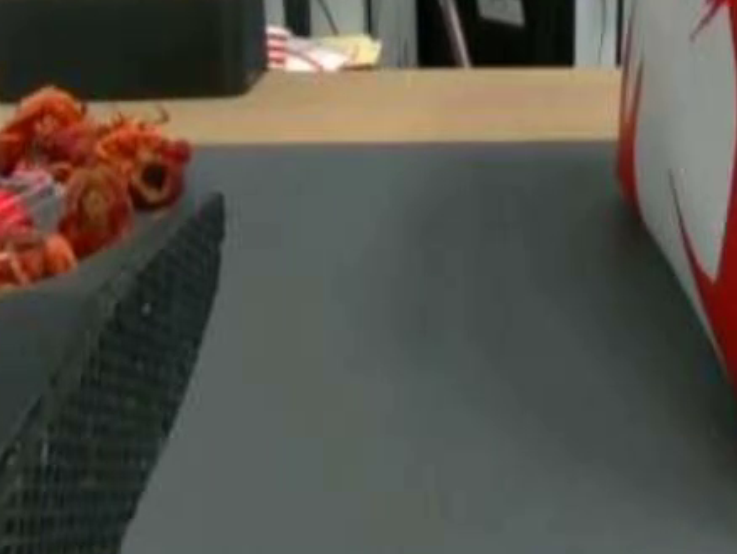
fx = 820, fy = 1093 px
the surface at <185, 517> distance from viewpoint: 284 millimetres
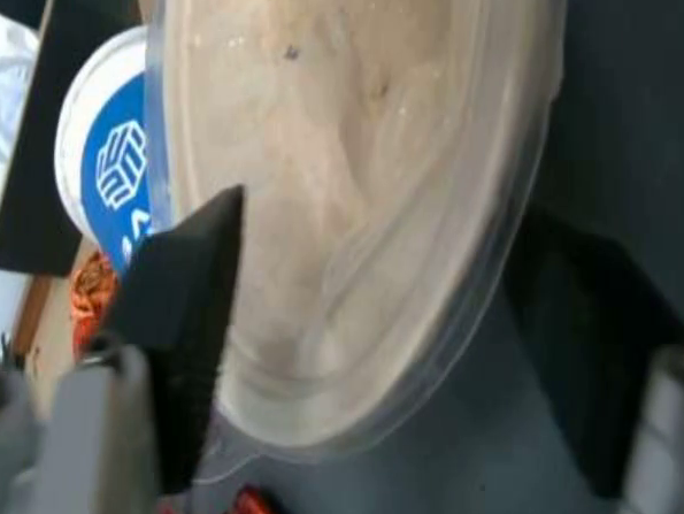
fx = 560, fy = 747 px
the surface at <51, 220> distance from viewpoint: 541 millimetres
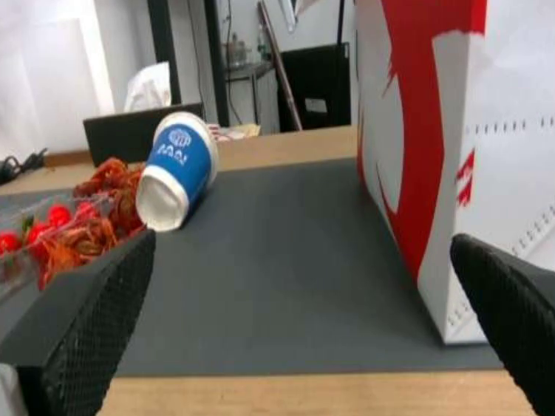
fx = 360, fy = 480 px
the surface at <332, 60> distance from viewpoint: 2562 millimetres
